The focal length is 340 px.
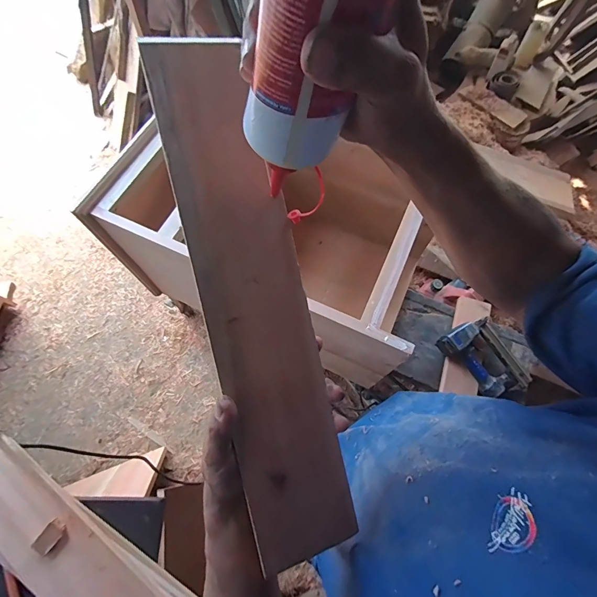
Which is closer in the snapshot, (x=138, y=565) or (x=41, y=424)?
(x=138, y=565)

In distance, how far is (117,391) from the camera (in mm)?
1447

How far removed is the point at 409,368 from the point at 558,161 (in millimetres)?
1594

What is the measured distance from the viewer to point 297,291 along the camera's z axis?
309 millimetres

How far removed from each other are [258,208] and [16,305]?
1.75 m

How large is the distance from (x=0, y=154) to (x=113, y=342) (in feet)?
4.78

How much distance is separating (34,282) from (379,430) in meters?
1.81

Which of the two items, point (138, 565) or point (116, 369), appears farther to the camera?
point (116, 369)

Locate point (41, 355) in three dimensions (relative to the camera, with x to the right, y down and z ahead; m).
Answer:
(-1.095, 0.244, 1.460)

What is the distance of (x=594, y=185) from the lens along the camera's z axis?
178.0cm

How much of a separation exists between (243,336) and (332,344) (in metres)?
0.45

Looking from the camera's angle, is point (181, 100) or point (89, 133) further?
point (89, 133)

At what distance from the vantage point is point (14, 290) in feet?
5.23

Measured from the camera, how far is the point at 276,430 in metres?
0.30

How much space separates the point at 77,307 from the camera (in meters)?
1.56

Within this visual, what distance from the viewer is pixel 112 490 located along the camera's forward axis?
1108mm

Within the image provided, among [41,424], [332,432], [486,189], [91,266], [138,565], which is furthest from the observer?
[91,266]

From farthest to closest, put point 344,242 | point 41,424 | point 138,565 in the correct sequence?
point 41,424 > point 344,242 > point 138,565

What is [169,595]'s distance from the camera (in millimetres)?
450

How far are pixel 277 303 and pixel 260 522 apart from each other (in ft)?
0.59

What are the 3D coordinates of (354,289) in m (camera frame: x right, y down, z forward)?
(0.175, -0.027, 1.066)

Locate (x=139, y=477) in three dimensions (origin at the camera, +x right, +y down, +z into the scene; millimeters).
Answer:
(-547, 616, 1182)

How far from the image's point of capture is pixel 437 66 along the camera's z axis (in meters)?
2.17
